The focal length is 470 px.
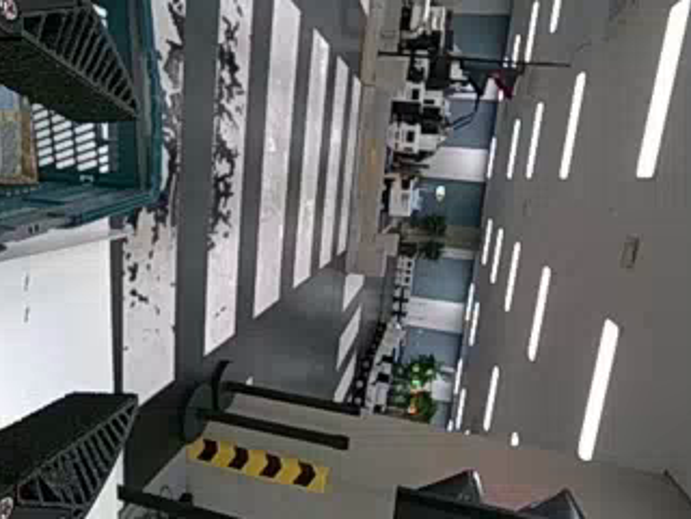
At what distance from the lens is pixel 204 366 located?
266.1 cm

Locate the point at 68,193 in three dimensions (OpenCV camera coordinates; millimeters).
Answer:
(-258, -61, 416)

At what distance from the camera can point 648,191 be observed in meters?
3.605

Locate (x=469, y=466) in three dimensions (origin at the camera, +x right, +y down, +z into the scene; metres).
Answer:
(0.708, 1.187, 2.736)

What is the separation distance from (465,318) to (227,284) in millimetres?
12732

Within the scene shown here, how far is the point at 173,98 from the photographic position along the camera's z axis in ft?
6.576

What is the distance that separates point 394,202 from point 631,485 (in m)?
6.936

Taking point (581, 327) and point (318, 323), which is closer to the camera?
point (581, 327)

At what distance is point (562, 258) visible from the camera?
561.2 centimetres

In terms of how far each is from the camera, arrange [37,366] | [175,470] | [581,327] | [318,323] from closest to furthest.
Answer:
[37,366], [175,470], [581,327], [318,323]

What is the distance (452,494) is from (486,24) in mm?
14391

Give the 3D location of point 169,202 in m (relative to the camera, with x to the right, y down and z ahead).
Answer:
(-0.804, -0.262, 2.086)

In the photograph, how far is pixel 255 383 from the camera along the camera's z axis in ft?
11.746

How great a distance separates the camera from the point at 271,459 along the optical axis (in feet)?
8.250

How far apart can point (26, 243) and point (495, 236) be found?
1135.0 cm

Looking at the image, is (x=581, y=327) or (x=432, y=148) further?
(x=432, y=148)

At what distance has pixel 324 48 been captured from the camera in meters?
4.214

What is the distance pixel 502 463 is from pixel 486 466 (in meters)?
0.103

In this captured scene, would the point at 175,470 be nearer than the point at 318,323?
Yes

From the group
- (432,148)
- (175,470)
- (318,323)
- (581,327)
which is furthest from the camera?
(432,148)

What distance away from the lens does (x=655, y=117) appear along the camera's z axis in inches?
141.97

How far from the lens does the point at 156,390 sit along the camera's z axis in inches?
85.96

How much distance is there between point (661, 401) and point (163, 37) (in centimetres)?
345.5
